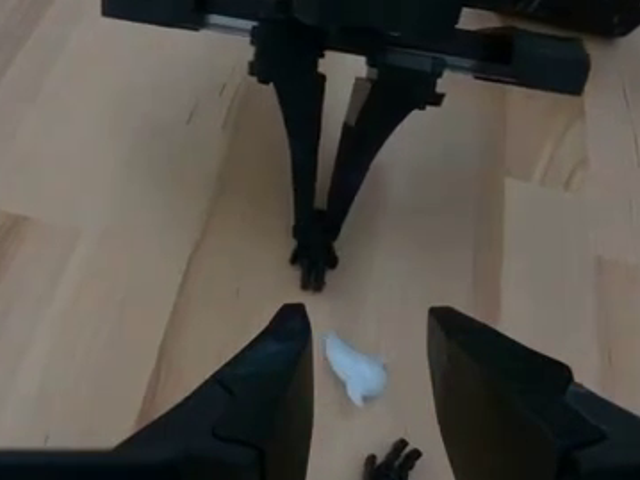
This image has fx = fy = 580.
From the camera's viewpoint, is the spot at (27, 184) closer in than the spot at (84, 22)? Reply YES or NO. YES
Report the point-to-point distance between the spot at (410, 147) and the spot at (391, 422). 137 millimetres
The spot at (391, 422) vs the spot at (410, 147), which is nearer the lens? The spot at (391, 422)
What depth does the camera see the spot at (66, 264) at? 242 millimetres
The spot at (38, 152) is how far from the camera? 265 millimetres
